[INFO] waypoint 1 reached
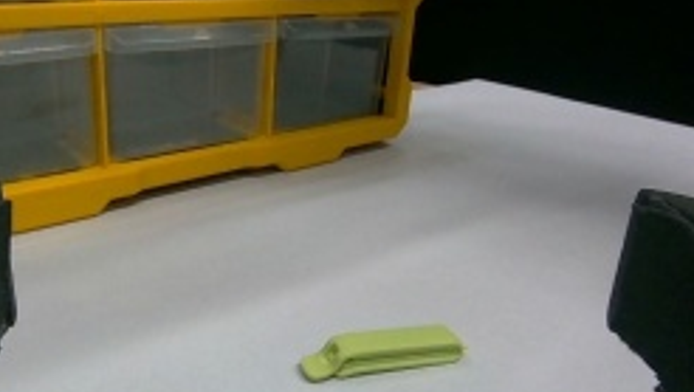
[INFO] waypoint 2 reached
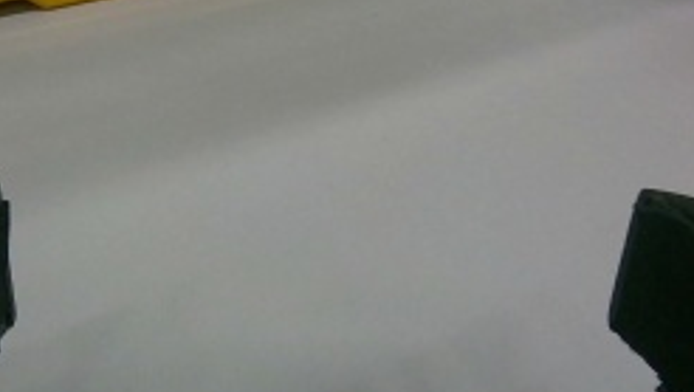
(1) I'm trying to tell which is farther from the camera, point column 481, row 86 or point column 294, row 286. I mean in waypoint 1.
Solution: point column 481, row 86
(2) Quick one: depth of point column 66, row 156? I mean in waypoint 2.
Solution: 19 centimeters
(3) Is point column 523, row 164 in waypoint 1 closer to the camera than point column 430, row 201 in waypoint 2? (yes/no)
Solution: no
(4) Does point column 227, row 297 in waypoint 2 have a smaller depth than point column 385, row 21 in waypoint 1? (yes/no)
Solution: yes
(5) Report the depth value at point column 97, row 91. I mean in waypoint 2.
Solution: 22 centimeters
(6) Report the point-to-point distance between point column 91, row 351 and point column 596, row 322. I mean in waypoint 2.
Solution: 13 centimeters
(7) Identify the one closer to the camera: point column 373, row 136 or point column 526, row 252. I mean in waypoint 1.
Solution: point column 526, row 252
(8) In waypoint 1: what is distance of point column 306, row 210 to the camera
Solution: 38 centimeters
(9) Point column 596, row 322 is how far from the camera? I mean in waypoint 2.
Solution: 18 centimeters
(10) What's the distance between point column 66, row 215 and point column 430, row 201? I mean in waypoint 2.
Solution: 11 centimeters
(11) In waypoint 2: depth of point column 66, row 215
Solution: 17 centimeters
